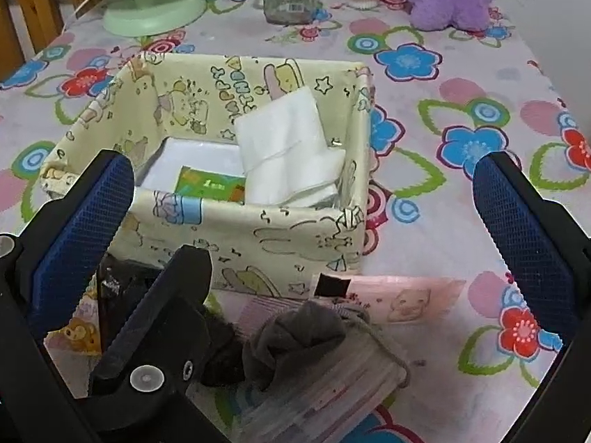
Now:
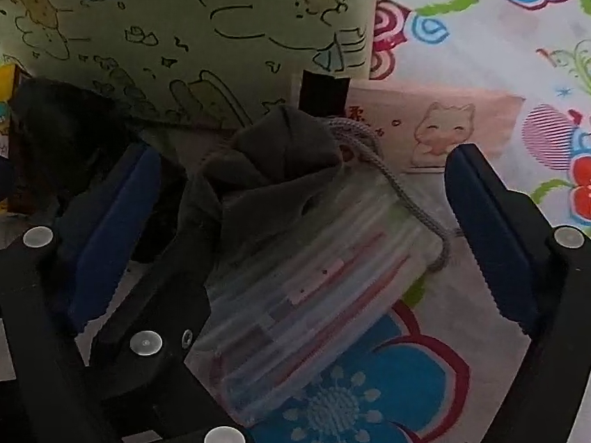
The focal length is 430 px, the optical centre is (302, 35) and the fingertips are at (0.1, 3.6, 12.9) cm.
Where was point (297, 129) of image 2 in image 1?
[319, 317]
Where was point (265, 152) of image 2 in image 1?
[301, 331]
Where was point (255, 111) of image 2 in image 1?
[283, 288]
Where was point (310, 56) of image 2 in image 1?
[325, 264]
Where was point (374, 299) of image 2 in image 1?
[364, 405]
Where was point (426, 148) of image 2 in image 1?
[398, 312]
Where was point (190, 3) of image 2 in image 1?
[247, 235]
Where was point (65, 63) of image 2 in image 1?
[138, 247]
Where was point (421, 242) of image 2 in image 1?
[393, 371]
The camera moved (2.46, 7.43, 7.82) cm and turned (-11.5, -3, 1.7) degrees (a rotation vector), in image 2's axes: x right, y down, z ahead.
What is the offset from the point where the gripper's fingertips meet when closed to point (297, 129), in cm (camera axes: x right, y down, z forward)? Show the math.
In image 1: (319, 317)
Lens distortion: too large to triangulate
Depth by eye ≈ 13.1 cm
Right of the camera = (x − centre x) × depth / focal length = (297 − 302) × 13.1 / 430 = -0.2 cm
Down from the camera = (y − centre y) × depth / focal length = (129 − 35) × 13.1 / 430 = 2.9 cm
From the fingertips = (right, down, depth) − fingertips = (-0.2, 2.9, 13.1) − (0.1, 3.6, 12.9) = (-0.3, -0.7, 0.2) cm
Would the fingertips close on that exact spot? yes
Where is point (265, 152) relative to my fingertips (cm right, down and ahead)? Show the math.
In image 1: (301, 331)
Lens distortion: too large to triangulate
Depth by eye ≈ 12.8 cm
Right of the camera = (x − centre x) × depth / focal length = (265 − 302) × 12.8 / 430 = -1.1 cm
Down from the camera = (y − centre y) × depth / focal length = (152 − 35) × 12.8 / 430 = 3.5 cm
From the fingertips = (right, down, depth) − fingertips = (-1.1, 3.5, 12.8) − (0.1, 3.6, 12.9) = (-1.2, -0.1, -0.1) cm
Would the fingertips close on that exact spot? yes
